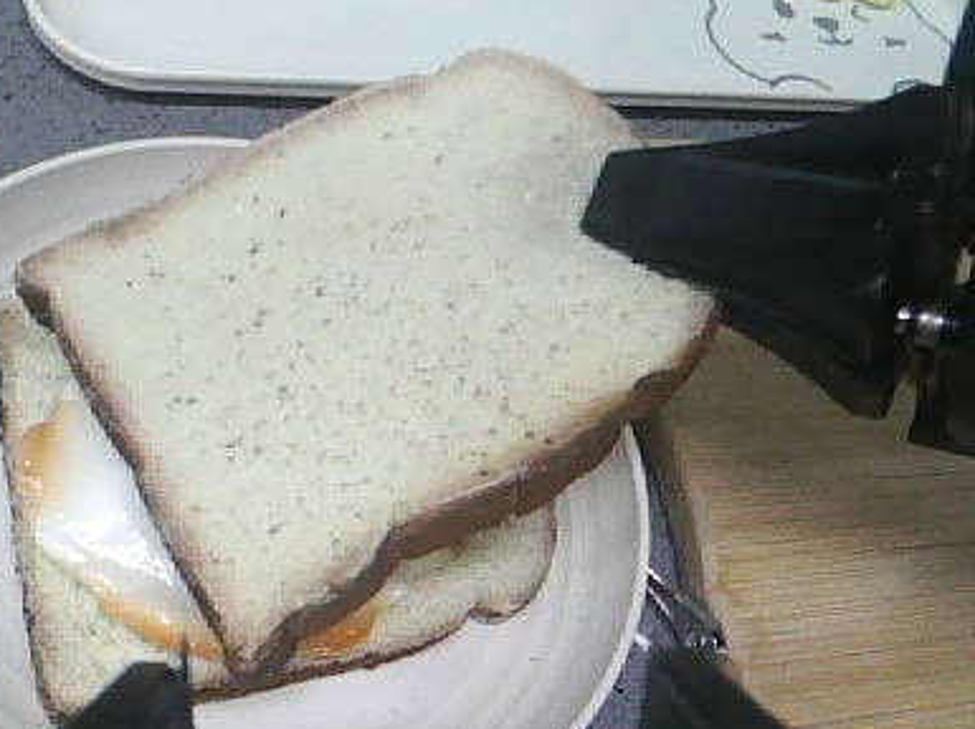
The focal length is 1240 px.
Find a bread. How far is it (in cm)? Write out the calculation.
Location: (353, 350)
Opposite edges: (138, 471), (579, 226)
Apparent span = √((579 − 138)² + (471 − 226)²) = 504 px
Real span ≈ 10.8 cm
Distance = focal length × real span ÷ apparent span = 1240 × 10.8 ÷ 504 = 26.6 cm
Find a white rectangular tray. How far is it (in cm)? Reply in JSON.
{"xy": [669, 1], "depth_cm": 47.3}
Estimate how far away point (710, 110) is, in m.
0.443
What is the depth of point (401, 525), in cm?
24.5
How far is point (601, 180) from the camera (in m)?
0.273
